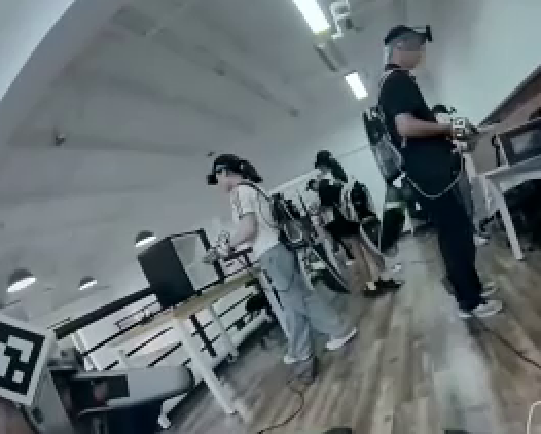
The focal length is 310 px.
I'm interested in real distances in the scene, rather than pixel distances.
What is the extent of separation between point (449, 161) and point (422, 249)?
9.577ft

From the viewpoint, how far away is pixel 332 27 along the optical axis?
10.851 ft

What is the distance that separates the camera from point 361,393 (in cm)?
136.5

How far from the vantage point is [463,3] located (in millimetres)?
2666

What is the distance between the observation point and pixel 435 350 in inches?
53.94

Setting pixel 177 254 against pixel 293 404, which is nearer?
pixel 293 404

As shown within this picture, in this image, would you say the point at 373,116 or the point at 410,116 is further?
the point at 373,116

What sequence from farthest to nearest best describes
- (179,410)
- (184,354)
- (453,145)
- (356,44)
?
(356,44) → (184,354) → (179,410) → (453,145)

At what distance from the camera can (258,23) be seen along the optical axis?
12.436 ft

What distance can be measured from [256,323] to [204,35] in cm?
350.6

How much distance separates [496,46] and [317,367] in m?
3.297

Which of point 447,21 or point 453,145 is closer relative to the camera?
point 453,145

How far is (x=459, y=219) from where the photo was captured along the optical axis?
1.461 meters

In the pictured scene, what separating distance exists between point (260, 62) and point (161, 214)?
141.34 inches

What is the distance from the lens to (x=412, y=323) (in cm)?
184.8

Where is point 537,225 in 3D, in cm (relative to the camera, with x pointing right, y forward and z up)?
(245.7, 217.5, 2.3)

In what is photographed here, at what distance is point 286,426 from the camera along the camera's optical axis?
55.54 inches

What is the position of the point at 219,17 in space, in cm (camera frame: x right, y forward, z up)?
(-70.0, 349.1, 223.3)

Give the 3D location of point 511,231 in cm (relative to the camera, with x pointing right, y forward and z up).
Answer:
(187.8, 195.2, -4.9)

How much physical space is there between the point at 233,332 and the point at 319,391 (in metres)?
2.201

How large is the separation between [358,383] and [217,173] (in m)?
1.750

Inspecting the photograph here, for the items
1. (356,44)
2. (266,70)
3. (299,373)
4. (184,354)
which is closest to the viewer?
(299,373)

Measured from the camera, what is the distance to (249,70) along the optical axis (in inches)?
191.63
